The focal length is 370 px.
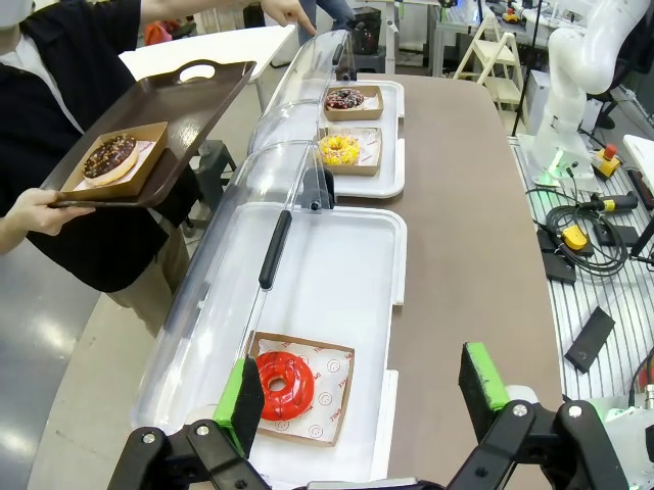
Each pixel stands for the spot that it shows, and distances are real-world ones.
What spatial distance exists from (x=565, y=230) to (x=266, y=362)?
72.3 cm

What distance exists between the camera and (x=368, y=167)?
690 mm

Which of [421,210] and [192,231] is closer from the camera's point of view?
[421,210]

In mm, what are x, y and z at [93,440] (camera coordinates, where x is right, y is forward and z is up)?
(-984, 1198, -810)

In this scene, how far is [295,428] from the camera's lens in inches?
16.74

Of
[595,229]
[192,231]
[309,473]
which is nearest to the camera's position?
[309,473]

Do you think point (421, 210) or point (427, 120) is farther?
point (427, 120)

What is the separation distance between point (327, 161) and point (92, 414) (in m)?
1.469

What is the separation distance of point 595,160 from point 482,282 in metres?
0.729

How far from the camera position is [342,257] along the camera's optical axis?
0.589 m

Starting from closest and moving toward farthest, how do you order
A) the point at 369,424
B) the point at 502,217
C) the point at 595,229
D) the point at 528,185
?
the point at 369,424, the point at 502,217, the point at 595,229, the point at 528,185

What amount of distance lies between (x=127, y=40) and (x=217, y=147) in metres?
1.052

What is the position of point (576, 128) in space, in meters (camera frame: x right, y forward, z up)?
(0.655, 0.774, 0.317)

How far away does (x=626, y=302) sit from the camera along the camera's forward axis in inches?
25.25

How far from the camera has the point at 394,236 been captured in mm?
591

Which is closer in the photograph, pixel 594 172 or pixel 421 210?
pixel 421 210

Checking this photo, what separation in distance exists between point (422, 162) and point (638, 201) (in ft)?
2.355

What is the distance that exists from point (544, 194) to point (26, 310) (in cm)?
251.0

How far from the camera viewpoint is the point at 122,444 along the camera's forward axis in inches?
47.06

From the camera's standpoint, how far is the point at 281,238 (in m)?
0.370

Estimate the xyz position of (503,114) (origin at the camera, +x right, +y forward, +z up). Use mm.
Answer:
(1128, 2065, 856)

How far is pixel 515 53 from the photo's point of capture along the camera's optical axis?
155.9cm

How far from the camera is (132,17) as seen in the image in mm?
555
